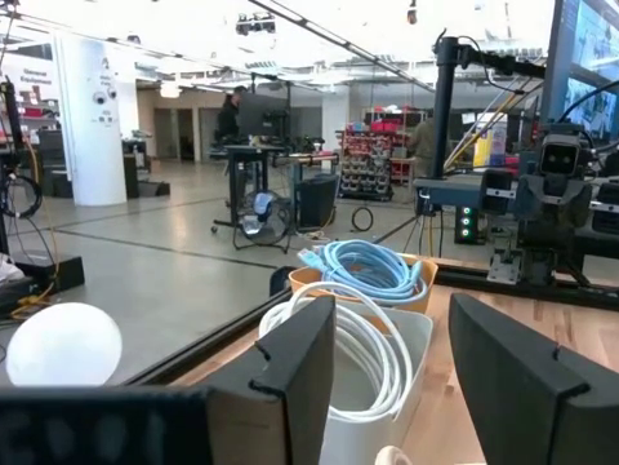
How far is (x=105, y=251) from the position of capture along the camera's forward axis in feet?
13.932

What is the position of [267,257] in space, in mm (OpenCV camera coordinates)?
(-387, 241, 4062)

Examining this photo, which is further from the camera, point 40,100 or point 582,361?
point 40,100

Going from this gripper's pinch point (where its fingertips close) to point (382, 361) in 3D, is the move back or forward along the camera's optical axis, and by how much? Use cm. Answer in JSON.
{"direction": "forward", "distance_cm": 28.4}

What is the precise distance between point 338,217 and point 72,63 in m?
3.341

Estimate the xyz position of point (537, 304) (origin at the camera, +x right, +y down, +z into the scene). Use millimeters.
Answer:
(378, 119, 654)

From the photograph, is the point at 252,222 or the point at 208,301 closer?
the point at 208,301

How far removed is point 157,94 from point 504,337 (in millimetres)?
6698

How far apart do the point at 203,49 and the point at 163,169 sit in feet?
6.501

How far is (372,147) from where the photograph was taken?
507.4cm

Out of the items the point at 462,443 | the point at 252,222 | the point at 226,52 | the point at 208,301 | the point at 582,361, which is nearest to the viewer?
the point at 582,361

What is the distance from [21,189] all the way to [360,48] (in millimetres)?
3723

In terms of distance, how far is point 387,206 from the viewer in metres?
5.459

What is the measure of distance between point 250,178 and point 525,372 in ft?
15.195

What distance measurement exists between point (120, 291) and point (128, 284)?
15.3 cm

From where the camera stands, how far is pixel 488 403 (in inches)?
3.08

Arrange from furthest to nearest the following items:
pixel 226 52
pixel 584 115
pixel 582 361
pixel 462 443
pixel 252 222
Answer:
pixel 226 52 → pixel 252 222 → pixel 584 115 → pixel 462 443 → pixel 582 361

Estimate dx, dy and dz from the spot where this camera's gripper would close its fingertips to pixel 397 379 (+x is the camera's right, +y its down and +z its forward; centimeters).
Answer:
(5.8, 11.2, 26.2)

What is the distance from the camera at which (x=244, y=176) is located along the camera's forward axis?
4.554 meters

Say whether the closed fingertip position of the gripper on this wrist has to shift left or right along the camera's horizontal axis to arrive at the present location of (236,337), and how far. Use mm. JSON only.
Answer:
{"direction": "left", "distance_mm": 118}

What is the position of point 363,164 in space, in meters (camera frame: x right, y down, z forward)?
(0.677, -0.842, 5.174)

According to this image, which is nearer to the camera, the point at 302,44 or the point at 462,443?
the point at 462,443

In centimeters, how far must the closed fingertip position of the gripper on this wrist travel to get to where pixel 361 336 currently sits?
31.9

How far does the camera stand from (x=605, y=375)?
0.058 meters

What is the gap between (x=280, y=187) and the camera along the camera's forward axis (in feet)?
16.702

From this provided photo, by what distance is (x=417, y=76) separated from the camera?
5.033 metres

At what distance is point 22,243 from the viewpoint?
11.573ft
